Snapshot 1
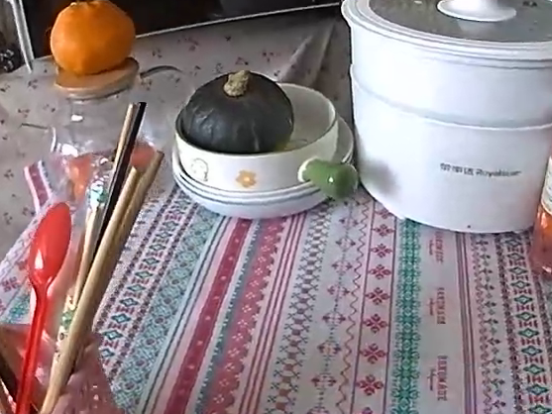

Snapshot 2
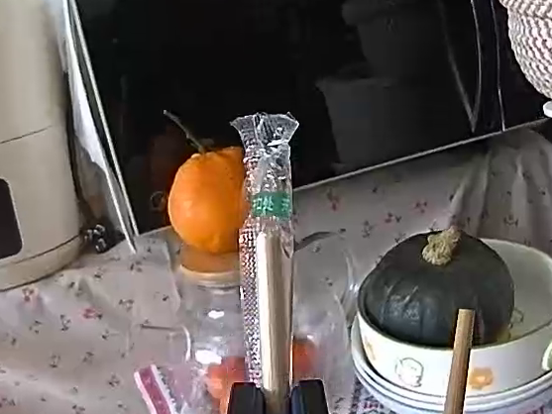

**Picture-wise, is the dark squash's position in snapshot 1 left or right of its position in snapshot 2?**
left

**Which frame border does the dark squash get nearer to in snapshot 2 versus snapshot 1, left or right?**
right

